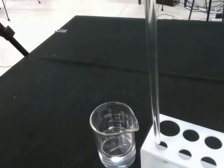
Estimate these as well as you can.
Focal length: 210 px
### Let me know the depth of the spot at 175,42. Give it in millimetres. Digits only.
664

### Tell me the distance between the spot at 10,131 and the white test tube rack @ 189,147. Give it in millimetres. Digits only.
358

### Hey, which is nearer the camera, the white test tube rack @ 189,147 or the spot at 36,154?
white test tube rack @ 189,147

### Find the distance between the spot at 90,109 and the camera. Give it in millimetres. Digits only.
477

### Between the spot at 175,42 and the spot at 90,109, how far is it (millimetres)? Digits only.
359

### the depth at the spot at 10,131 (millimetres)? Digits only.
452

